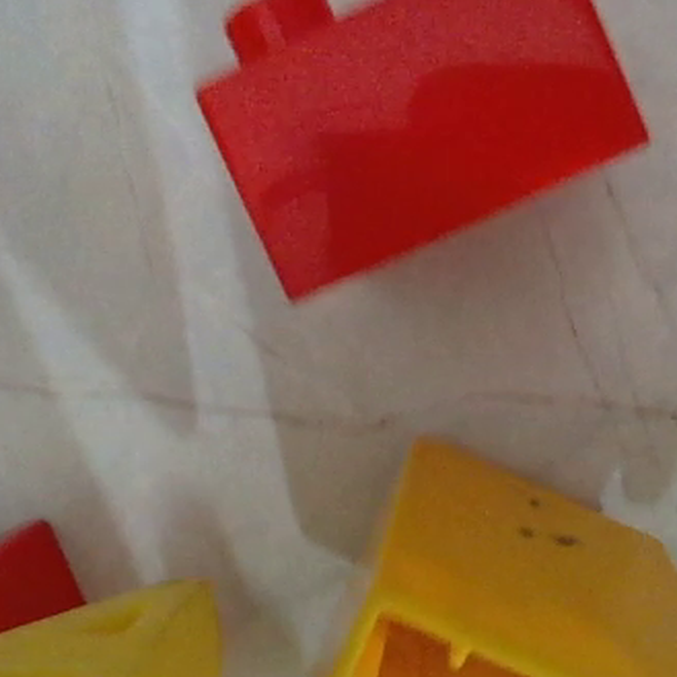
Prompt: In the real world, how wide is the two-stud red brick at (420, 99)?
Response: Looks like 1.9 centimetres.

Prompt: Estimate the camera's range to the yellow-orange brick at (527, 610).
Response: Depth: 6.8 centimetres.

Prompt: The two-stud red brick at (420, 99), length end to end?
Response: I'd guess 3.1 centimetres.

